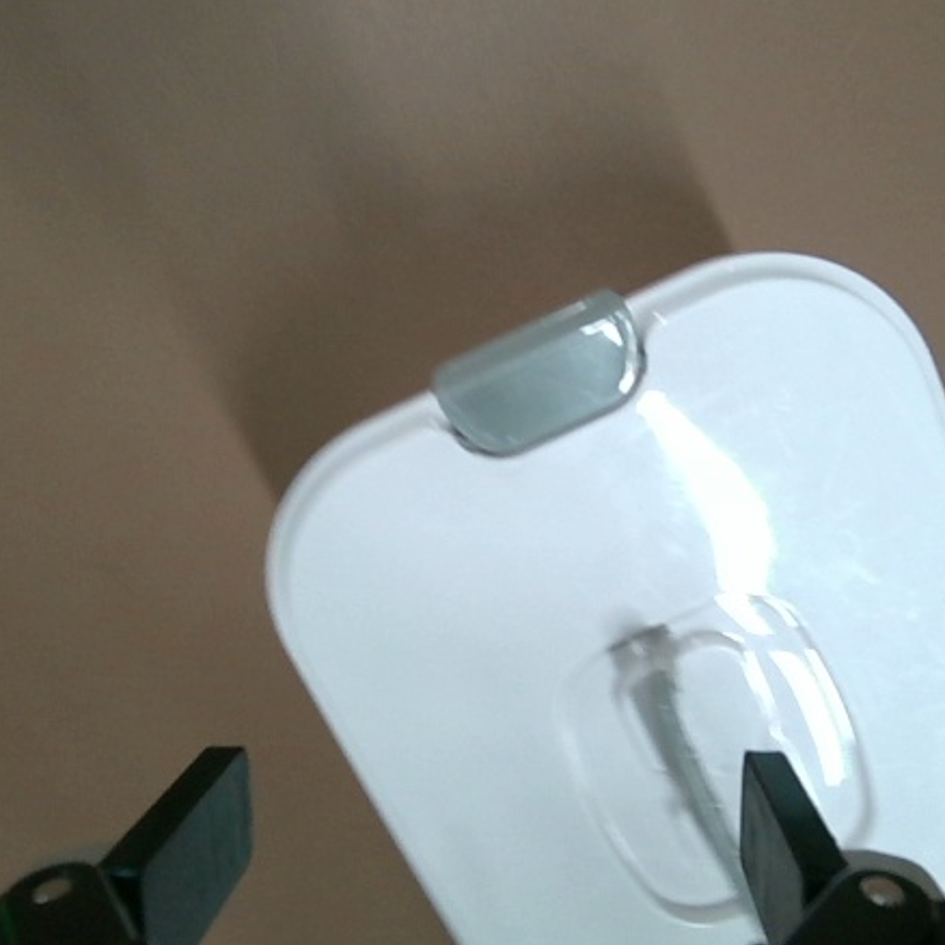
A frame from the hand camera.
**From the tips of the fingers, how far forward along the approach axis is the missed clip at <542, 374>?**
Approximately 9.9 cm

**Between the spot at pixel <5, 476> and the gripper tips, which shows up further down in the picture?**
The gripper tips

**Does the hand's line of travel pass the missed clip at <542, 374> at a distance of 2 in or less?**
No

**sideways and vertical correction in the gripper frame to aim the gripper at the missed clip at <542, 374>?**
0.8 cm to the right, 8.6 cm up

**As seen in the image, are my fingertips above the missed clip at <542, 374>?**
No

